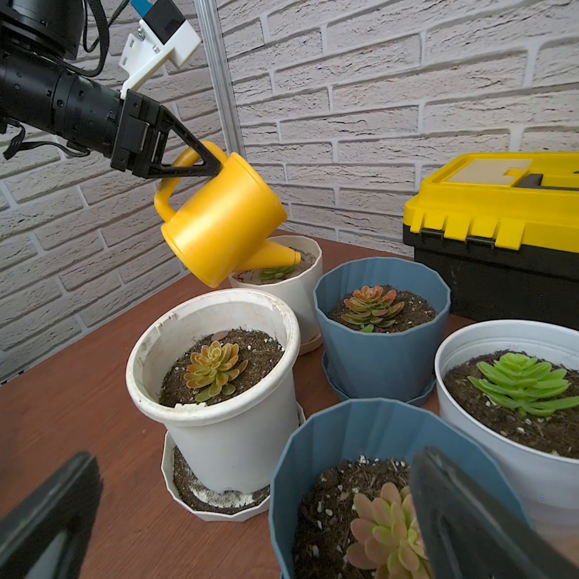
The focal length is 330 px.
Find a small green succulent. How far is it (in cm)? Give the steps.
Position in the image: (526, 380)
Endpoints: (517, 409), (538, 360)
Size in the image = sqrt((538 - 517)**2 + (409 - 360)**2) = 53 px
Real size ~ 3.9 cm
Distance = focal length * real size / size in the image = 330 * 3.9 / 53 = 24.3 cm
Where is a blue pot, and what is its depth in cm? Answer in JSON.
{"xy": [384, 365], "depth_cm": 31.7}
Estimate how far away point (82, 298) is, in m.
0.736
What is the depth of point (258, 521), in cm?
30.9
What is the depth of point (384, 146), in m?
0.616
